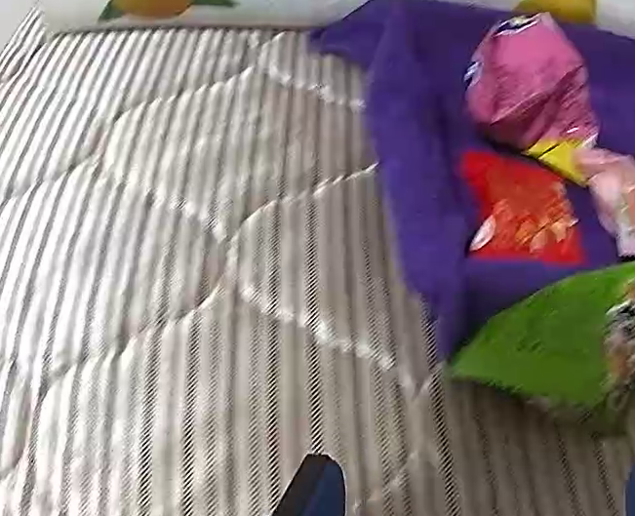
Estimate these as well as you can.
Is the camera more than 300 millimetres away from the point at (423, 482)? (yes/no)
no
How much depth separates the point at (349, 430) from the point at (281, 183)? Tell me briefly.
72 millimetres farther.
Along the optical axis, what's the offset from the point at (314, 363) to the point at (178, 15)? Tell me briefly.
112 millimetres.
